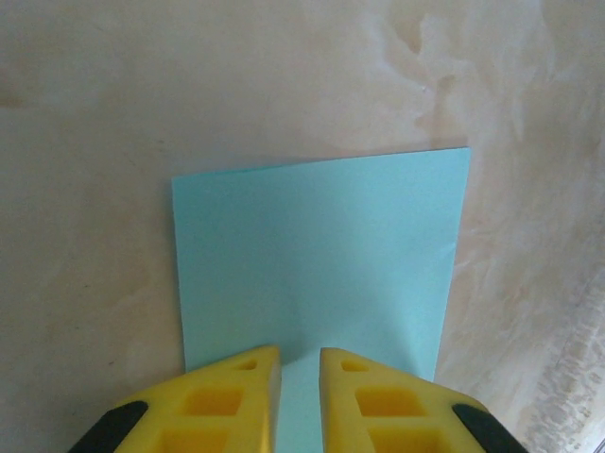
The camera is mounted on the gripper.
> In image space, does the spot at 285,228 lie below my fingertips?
No.
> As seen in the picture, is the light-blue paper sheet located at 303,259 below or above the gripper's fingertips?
Above.
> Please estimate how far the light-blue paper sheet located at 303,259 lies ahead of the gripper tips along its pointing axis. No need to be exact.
1cm.
